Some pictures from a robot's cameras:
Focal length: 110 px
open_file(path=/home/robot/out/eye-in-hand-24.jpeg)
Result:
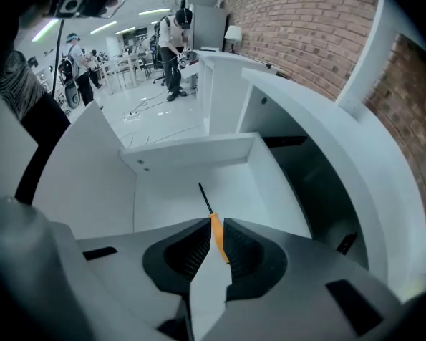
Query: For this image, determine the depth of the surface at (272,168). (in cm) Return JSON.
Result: {"answer_cm": 19.9}
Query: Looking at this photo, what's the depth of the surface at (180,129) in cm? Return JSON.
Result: {"answer_cm": 113.6}
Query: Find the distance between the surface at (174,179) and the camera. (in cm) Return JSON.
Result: {"answer_cm": 24.6}
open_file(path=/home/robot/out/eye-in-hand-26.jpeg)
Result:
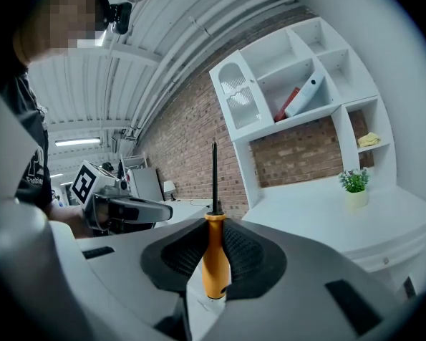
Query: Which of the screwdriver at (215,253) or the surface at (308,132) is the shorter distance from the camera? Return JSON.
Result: {"answer": "screwdriver at (215,253)"}
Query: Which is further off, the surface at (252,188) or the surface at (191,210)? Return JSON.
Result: {"answer": "surface at (191,210)"}
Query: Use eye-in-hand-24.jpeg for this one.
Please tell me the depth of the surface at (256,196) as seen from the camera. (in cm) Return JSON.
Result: {"answer_cm": 24.3}
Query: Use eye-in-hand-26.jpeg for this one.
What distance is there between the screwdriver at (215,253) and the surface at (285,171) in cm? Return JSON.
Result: {"answer_cm": 93.4}
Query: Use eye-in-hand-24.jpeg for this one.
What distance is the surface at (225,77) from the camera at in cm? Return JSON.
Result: {"answer_cm": 55.3}
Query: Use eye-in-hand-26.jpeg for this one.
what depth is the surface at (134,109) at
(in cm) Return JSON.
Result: {"answer_cm": 204.0}
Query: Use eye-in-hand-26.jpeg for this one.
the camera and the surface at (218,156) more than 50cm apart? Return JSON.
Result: {"answer": true}
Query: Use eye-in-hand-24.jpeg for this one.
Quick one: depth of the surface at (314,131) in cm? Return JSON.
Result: {"answer_cm": 7.0}
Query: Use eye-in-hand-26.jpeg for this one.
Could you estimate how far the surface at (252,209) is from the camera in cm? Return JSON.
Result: {"answer_cm": 72.2}
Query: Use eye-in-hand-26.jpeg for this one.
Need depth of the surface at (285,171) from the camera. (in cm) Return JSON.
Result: {"answer_cm": 80.8}
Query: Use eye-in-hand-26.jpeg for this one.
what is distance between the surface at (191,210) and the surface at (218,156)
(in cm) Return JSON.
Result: {"answer_cm": 67.3}
